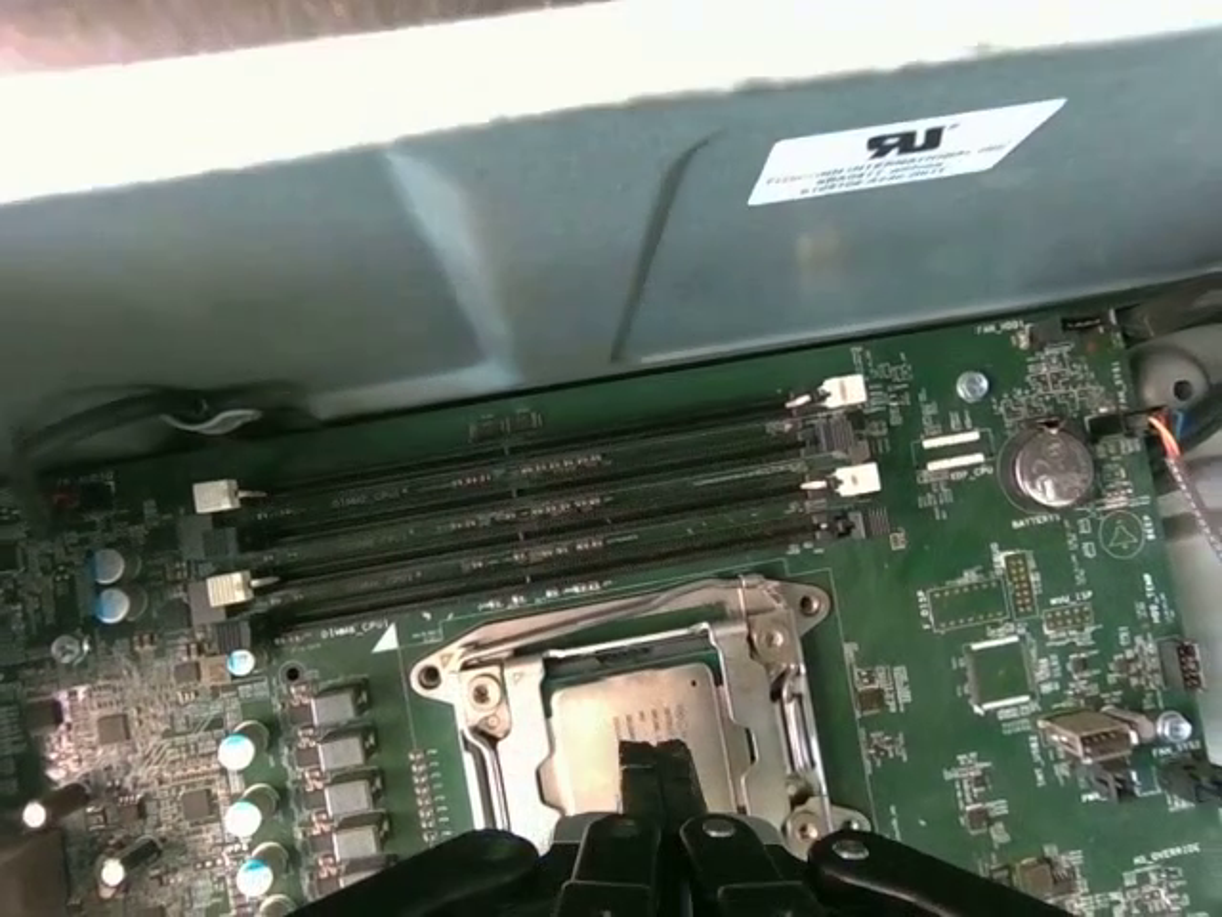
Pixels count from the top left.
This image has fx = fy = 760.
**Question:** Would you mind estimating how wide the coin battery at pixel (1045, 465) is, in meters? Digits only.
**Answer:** 0.023

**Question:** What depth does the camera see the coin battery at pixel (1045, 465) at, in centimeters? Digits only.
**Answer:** 18.7

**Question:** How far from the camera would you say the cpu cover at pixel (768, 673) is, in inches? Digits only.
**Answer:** 7.1

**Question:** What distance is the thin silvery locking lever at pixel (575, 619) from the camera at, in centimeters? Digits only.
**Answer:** 18.1

